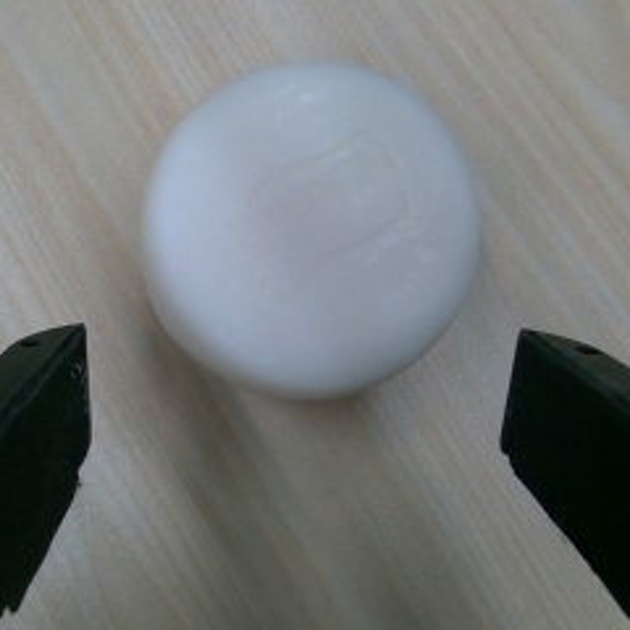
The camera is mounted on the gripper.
The soap — how wide is it in reality? -> ~63 mm
